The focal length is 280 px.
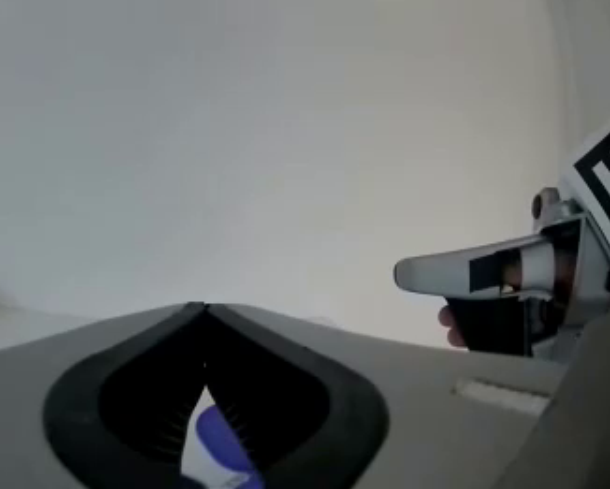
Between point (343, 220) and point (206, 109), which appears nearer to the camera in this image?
point (206, 109)

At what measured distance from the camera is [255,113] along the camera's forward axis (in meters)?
0.457

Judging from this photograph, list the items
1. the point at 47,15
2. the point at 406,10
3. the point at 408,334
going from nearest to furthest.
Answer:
the point at 47,15, the point at 406,10, the point at 408,334

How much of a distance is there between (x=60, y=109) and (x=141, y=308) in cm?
39.2

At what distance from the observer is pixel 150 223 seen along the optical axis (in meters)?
0.432

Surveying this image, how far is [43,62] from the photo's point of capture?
10.34 inches

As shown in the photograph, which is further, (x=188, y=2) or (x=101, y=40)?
(x=188, y=2)

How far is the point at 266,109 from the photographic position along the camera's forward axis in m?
0.463

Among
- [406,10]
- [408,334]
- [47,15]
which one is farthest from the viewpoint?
[408,334]

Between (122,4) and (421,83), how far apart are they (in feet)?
2.148

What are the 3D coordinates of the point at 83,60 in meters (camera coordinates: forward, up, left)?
(0.296, 0.295, 0.348)

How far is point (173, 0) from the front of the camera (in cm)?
33.1

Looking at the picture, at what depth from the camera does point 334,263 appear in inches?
24.21

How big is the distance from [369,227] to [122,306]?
51.4 cm

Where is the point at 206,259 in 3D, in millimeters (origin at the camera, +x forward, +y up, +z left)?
(496, -32, 172)

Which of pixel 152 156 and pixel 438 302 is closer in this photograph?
pixel 152 156

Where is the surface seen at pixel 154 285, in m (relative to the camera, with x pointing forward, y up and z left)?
(0.468, -0.086, 0.261)

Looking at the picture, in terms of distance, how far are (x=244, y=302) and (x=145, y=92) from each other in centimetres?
43.1

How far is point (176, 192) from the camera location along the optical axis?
0.436 meters

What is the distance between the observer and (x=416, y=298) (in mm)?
759

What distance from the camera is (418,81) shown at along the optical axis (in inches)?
23.53

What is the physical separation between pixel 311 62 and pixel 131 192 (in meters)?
0.412

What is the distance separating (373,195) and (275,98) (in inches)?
11.22
